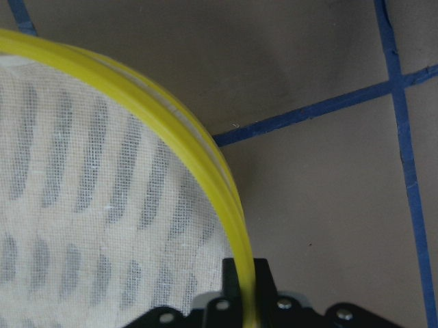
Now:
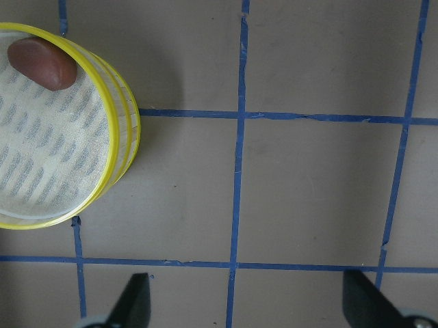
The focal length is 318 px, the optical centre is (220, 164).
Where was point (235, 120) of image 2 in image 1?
[388, 97]
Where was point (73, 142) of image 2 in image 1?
[135, 257]
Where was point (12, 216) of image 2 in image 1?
out of view
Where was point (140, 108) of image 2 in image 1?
[215, 134]
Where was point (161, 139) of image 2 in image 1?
[265, 176]
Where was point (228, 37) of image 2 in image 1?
out of view
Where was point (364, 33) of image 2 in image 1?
out of view
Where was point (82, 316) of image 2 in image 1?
out of view
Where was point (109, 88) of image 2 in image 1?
[181, 117]
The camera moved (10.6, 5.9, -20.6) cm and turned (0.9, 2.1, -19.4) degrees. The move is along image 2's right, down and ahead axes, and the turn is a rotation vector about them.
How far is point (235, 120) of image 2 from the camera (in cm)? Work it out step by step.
Match in image 1: (388, 97)
Lens distortion: small
Without the rotation = (388, 97) rotated by (-0.9, -2.1, 19.4) degrees = (385, 160)
Shift in x = 385 - 235 = 150 px
Pixels from centre = 385 - 220 = 165 px
Depth = (focal length * move right - pixels from centre * move ahead) / shift = (318 * 10.6 - 165 * (-20.6)) / 150 = (3370.8 - (-3399)) / 150 = 6769.8 / 150 = 45.1 cm
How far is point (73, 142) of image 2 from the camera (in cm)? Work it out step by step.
Match in image 1: (135, 257)
Lens distortion: small
Without the rotation = (135, 257) rotated by (-0.9, -2.1, 19.4) degrees = (95, 227)
Shift in y = 227 - 142 = 85 px
Pixels from centre = 227 - 164 = 63 px
Depth = (focal length * move down - pixels from centre * move ahead) / shift = (318 * 5.9 - 63 * (-20.6)) / 85 = (1876.2 - (-1297.8)) / 85 = 3174 / 85 = 37.3 cm
